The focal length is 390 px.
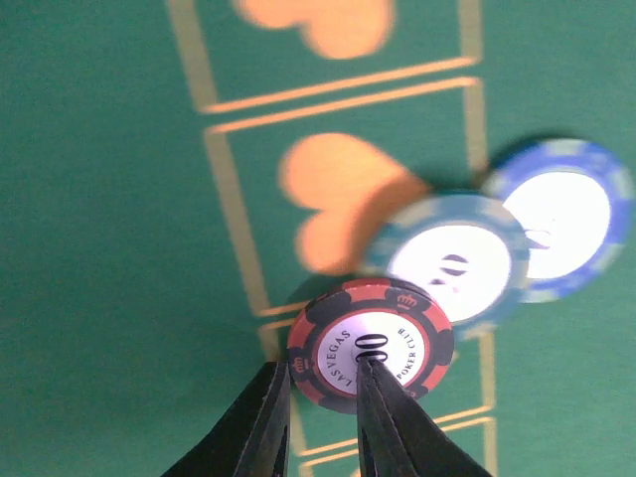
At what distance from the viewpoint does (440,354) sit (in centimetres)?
9.1

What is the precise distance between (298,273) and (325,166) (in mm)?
25

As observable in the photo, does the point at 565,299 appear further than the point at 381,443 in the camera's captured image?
Yes

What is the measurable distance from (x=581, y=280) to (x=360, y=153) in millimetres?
64

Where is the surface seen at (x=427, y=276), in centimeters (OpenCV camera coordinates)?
(2.4, 0.8, 8.7)

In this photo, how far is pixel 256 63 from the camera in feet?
0.241

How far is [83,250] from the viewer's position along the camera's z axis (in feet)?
0.264

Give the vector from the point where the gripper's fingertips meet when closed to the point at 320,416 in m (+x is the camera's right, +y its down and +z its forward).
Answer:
(-0.001, 0.011, 0.007)

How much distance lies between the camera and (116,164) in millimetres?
76

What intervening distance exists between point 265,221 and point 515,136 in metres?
0.057

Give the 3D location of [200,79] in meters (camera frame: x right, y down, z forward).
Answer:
(-0.023, -0.031, 0.073)

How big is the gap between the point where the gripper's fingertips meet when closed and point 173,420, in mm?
39

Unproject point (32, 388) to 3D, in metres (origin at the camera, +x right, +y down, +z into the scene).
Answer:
(-0.067, 0.034, 0.089)

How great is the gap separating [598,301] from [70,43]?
13.3 centimetres

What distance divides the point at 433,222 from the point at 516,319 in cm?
4.0

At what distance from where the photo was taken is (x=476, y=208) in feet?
0.272

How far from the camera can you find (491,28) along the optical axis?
0.252ft

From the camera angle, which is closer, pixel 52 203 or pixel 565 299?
pixel 52 203

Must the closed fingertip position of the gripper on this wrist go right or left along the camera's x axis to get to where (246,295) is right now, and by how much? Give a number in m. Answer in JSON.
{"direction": "left", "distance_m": 0.018}

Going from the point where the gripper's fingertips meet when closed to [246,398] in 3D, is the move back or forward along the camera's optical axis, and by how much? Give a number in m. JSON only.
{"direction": "back", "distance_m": 0.023}

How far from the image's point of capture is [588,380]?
4.34 inches

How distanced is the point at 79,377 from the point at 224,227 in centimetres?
5.0

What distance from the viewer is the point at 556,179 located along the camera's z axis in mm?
85

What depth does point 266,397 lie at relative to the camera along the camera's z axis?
0.073 m
